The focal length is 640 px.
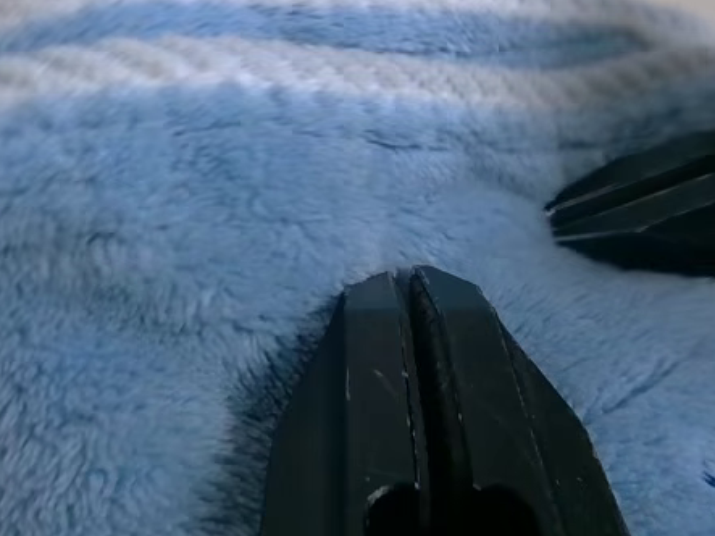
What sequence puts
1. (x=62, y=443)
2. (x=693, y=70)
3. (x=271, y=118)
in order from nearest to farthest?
(x=62, y=443) → (x=271, y=118) → (x=693, y=70)

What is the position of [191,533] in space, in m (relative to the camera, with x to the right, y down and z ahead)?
(-0.018, 0.029, 0.070)

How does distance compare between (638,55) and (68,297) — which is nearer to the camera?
(68,297)

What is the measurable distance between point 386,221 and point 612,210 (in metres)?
0.043

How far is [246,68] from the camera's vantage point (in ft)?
0.322

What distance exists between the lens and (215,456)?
75 millimetres

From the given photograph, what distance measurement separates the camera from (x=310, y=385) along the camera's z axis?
0.070 meters

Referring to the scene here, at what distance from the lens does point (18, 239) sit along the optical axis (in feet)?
0.247

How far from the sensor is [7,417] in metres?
0.069

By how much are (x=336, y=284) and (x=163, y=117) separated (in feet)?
0.112

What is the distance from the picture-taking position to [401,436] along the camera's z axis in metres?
0.064

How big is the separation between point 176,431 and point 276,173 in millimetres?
40

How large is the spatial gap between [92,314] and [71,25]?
0.045m

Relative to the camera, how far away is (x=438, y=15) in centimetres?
11.9

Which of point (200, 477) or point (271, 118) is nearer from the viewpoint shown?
point (200, 477)

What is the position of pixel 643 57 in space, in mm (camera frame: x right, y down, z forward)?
(58, -43, 128)

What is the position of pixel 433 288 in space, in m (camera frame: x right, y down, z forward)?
(0.010, 0.003, 0.085)

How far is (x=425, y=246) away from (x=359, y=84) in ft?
0.097

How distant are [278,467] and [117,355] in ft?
0.092

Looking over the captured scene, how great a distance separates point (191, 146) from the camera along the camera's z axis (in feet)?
0.292

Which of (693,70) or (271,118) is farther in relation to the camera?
(693,70)

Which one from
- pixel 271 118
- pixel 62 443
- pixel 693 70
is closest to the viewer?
pixel 62 443

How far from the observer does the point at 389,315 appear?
0.079 m
